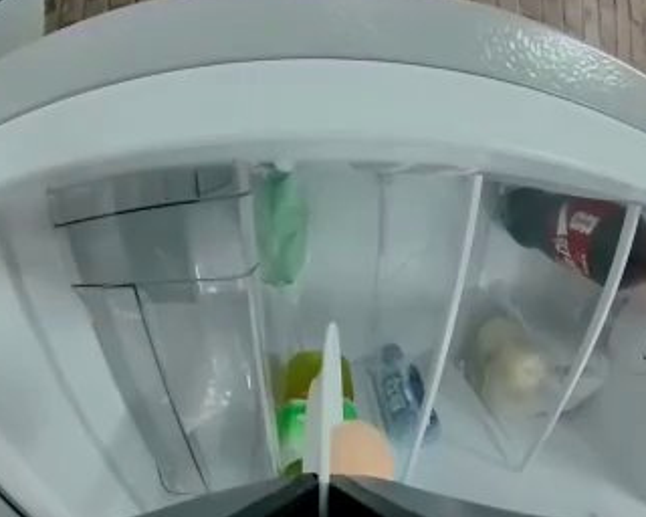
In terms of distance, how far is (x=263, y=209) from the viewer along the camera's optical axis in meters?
0.375

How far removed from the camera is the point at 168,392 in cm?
22.5

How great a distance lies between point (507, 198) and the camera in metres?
0.493

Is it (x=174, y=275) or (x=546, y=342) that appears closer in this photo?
(x=174, y=275)

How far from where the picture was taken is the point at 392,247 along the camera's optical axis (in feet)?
1.750

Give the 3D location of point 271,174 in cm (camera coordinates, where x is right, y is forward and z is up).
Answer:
(-6.2, 37.2, 10.3)

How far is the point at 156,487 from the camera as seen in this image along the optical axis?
26.3cm

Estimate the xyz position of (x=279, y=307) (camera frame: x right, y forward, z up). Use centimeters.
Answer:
(-7.2, 49.7, -8.1)

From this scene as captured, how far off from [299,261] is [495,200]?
0.374m

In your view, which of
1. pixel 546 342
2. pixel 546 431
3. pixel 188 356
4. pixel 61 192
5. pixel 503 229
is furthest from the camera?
pixel 503 229

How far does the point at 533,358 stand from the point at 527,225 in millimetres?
216

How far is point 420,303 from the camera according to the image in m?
0.569

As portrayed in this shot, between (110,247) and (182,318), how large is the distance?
72mm

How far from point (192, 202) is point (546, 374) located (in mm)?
564

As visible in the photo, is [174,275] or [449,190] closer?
[174,275]

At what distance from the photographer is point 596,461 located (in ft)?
1.107

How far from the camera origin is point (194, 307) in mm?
209

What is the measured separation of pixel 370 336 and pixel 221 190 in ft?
1.541

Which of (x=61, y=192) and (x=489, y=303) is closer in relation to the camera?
(x=61, y=192)

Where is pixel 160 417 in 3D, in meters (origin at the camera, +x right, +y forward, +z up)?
(-0.151, 0.233, -0.138)

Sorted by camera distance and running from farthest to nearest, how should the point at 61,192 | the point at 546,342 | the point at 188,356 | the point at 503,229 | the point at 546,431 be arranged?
the point at 503,229 > the point at 546,342 > the point at 546,431 > the point at 188,356 > the point at 61,192

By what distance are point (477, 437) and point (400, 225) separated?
389 mm

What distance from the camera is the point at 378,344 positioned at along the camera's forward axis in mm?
590
